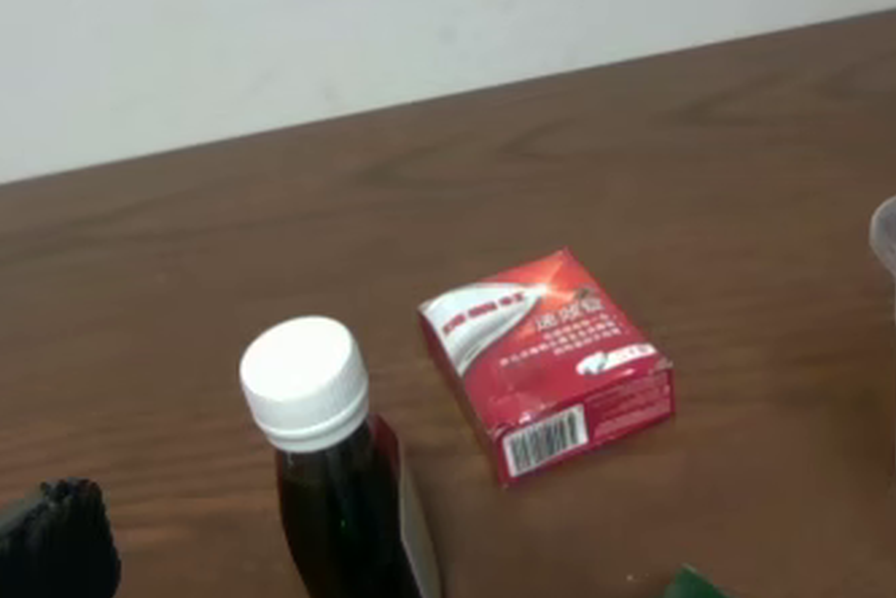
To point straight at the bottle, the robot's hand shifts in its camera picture down.
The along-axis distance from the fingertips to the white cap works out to 4.3 inches.
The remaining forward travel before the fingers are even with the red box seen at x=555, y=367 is 7.4 inches.
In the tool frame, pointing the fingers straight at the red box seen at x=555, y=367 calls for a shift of 0.7 inches right and 4.7 inches down.
